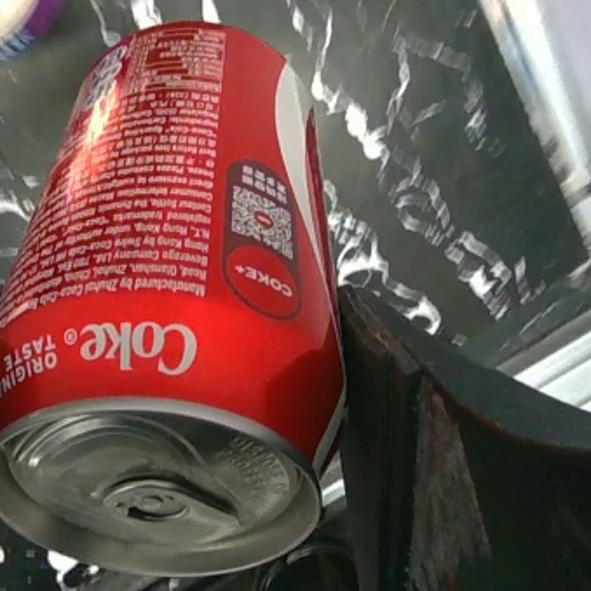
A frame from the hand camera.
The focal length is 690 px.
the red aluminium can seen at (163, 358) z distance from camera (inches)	3.8
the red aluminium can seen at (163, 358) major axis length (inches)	4.7
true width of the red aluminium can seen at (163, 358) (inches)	2.3
